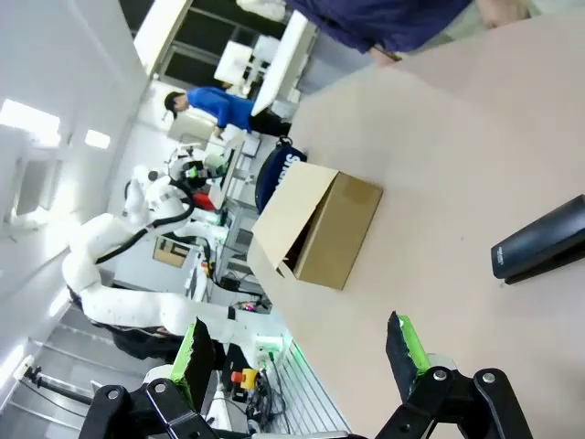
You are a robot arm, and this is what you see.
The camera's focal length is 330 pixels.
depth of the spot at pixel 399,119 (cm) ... 53.0
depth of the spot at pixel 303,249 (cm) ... 52.5
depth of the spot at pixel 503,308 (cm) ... 26.9
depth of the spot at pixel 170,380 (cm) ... 10.0
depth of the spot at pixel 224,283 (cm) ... 245.6
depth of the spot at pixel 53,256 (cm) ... 327.5
